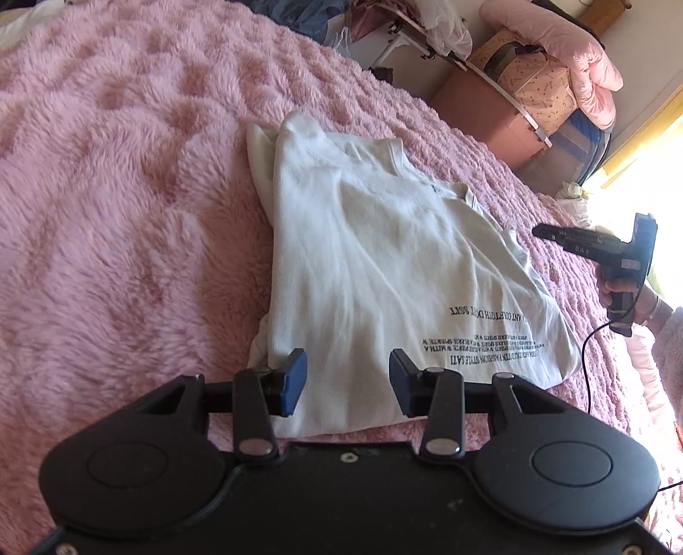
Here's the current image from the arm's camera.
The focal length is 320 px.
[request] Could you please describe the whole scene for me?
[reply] A white top with dark printed lettering lies on a fluffy pink blanket, with a black gripper in the foreground. On the right, a hand holds a dark device with a cable, near a bright window area. Bags, a pink container and bundled fabrics are piled up in the background.
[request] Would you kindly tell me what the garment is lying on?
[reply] The garment is lying on a fluffy pink blanket.
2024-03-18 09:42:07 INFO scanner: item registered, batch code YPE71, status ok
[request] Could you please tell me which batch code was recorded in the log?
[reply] The recorded batch code is YPE71.
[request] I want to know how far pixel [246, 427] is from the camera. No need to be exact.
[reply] 65 millimeters
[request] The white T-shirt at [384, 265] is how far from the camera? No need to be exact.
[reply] 243 millimeters
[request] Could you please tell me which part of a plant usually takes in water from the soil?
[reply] The roots usually take in water from the soil.
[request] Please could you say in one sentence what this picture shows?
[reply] The picture shows a white printed top spread on a fluffy pink blanket, seen from behind a black gripper, with a hand holding a dark device on the right.
